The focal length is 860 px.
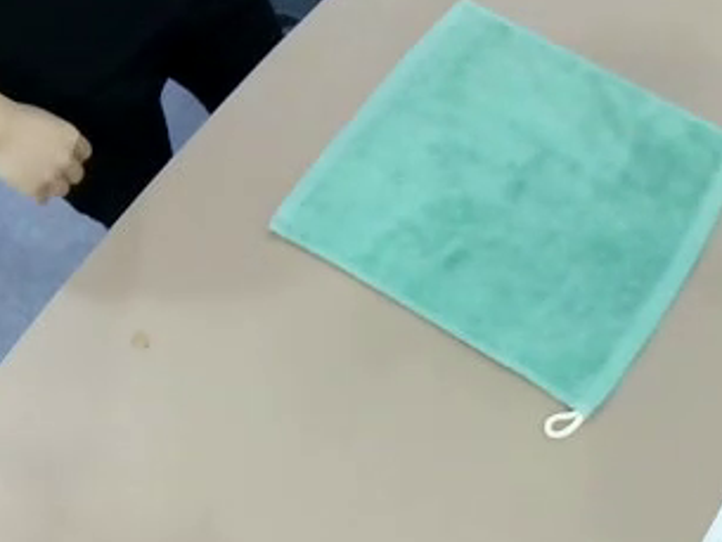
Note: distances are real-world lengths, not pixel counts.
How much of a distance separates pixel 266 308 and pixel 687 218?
398 mm

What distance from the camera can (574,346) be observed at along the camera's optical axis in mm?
719

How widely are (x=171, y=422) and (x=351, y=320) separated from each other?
177 mm

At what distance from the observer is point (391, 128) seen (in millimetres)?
830

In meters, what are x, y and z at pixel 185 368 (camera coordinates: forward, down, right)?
(0.733, 0.082, -0.152)

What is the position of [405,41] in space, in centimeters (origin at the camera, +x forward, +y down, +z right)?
(88.4, -24.2, 4.5)

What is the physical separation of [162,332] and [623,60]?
0.54 m

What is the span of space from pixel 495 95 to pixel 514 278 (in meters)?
0.20

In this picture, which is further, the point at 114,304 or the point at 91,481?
the point at 114,304

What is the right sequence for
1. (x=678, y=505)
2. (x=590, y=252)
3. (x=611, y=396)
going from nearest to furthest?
(x=678, y=505), (x=611, y=396), (x=590, y=252)

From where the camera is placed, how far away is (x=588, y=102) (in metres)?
0.83

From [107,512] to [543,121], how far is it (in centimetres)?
54.2

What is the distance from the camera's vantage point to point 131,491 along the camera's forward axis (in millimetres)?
687

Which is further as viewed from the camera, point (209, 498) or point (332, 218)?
point (332, 218)

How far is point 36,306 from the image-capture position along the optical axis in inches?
70.29

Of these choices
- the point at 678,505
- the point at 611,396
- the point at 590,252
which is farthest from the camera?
the point at 590,252

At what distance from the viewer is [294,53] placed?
88.6 centimetres

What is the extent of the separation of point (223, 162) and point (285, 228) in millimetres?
102

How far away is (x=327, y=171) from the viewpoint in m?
0.81

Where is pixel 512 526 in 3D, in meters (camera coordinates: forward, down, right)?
(0.654, 0.201, 0.121)

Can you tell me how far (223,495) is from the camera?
68.1 centimetres

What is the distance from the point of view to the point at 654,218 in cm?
77.1
